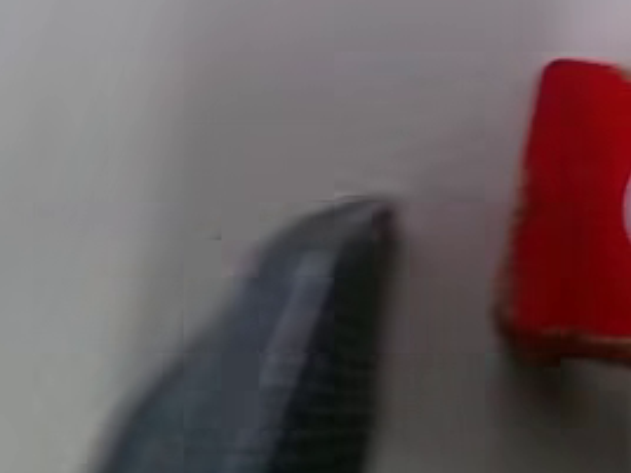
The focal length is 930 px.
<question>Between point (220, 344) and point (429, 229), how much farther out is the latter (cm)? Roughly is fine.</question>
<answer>Around 3 cm, I think.</answer>
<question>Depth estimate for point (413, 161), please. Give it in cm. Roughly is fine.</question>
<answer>I'd say 11 cm.</answer>
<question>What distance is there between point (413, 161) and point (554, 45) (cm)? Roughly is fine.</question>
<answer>~2 cm</answer>
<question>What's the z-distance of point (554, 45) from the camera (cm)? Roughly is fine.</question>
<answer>11 cm.</answer>
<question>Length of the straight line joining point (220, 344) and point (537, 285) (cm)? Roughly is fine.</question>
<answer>It's about 3 cm.</answer>
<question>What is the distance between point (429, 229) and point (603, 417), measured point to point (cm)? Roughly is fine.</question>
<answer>roughly 3 cm</answer>
